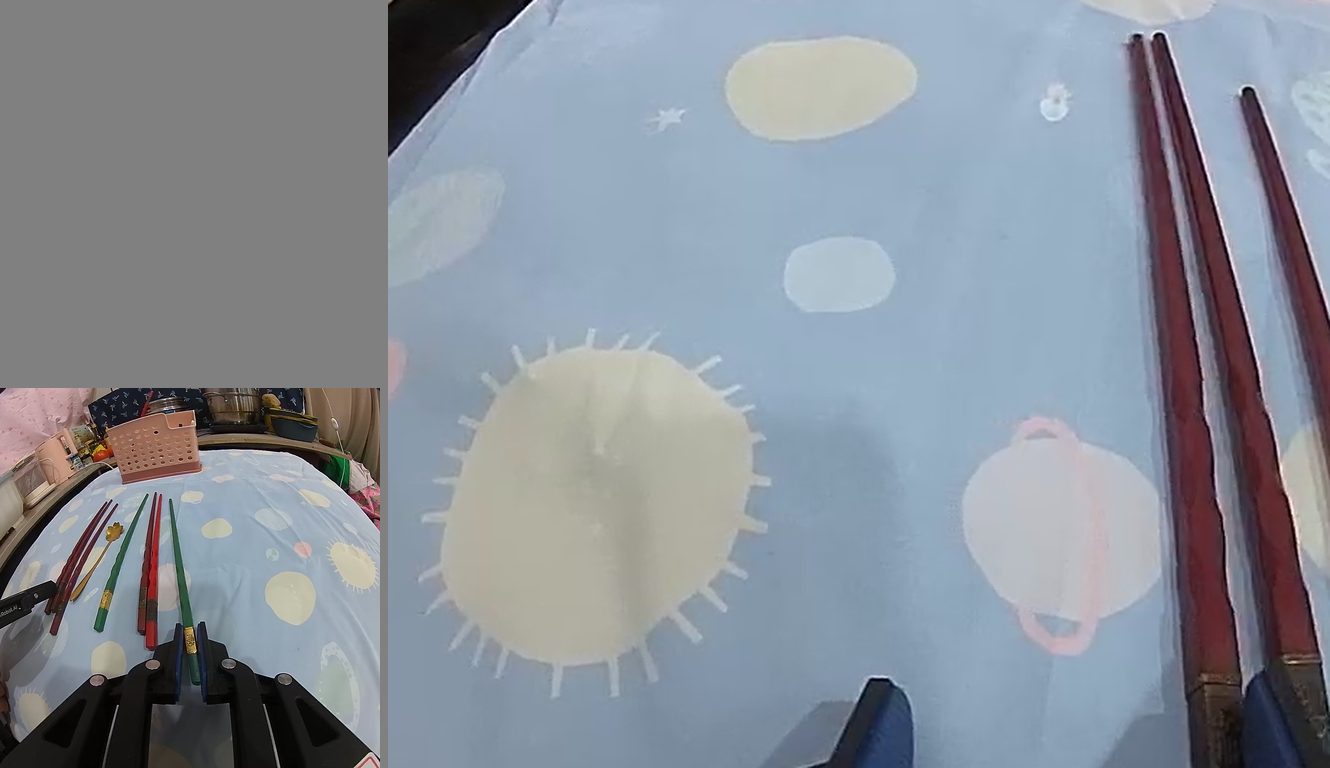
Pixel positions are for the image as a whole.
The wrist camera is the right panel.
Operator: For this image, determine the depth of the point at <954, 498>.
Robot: Roughly 0.147 m.
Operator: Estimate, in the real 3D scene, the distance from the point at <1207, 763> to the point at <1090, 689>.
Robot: Roughly 0.021 m.
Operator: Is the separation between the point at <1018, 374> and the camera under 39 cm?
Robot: Yes.
